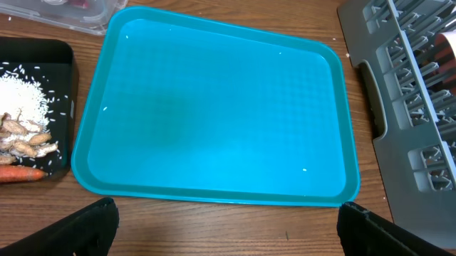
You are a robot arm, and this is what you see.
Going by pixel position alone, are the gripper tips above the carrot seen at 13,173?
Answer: No.
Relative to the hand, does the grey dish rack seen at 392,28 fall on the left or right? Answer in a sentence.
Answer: To bring the tool in line with the grey dish rack seen at 392,28, nudge it right.
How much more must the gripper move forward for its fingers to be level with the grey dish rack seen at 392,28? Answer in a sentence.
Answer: The axial distance from the jaws to the grey dish rack seen at 392,28 is 35.1 centimeters.
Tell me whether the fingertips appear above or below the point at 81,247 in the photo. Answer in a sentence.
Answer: The fingertips appear above the point at 81,247 in the photo.
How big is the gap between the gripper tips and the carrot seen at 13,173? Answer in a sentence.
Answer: Measured from the fingertips, the carrot seen at 13,173 is 28.4 centimeters away.
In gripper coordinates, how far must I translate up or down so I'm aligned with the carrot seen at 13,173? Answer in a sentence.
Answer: The up/down offset of the carrot seen at 13,173 from the tool axis, in the gripper's own frame, is 8.4 centimeters down.
